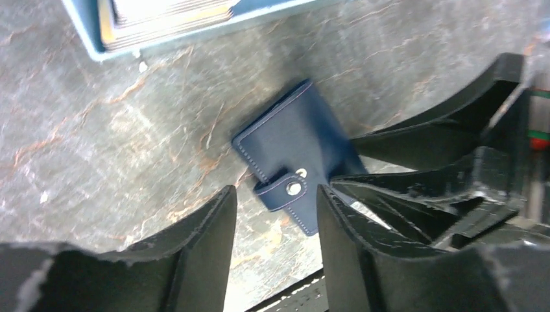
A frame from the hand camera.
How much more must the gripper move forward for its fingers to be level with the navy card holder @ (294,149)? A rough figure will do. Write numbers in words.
fifty-four millimetres

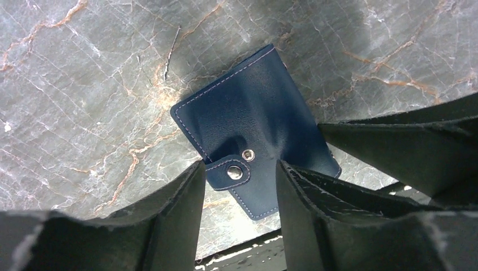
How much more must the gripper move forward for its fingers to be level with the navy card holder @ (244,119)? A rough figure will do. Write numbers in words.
twenty-two millimetres

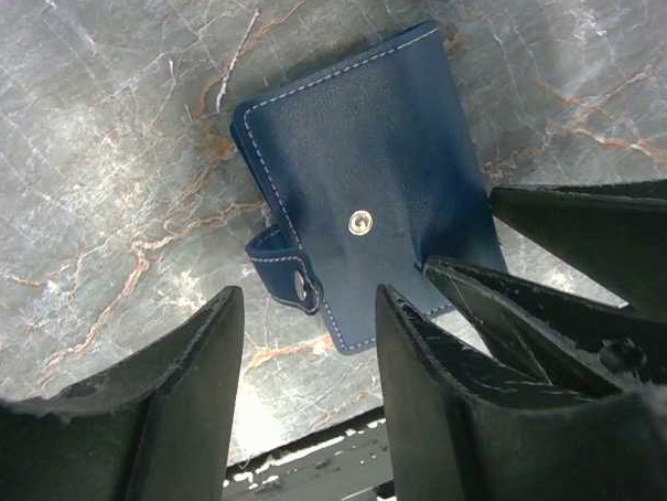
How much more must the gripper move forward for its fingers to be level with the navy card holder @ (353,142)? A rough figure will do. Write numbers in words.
forty-one millimetres

